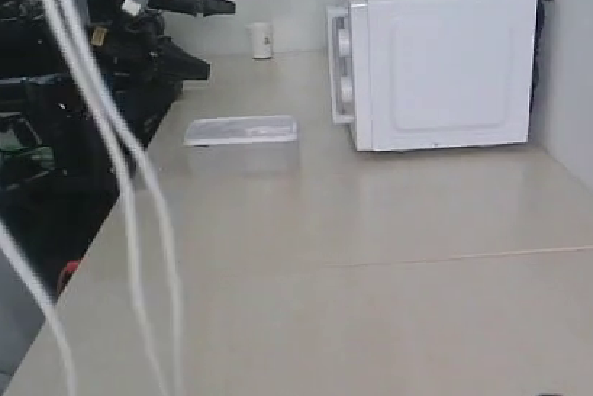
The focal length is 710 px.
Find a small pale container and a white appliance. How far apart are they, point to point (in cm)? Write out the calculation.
Small pale container: at (250, 144), depth ~ 117.4 cm
White appliance: at (431, 66), depth ~ 119.5 cm
Difference in the image plane ~ 32.8 cm
Depth difference = 119.5 - 117.4 = 2.1 cm
Straight-line distance = sqrt(difference in the image plane**2 + depth difference**2) = sqrt(32.8**2 + 2.1**2) = 32.9 cm
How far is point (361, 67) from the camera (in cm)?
118.8
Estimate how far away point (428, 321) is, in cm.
76.1
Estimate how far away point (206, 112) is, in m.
1.56
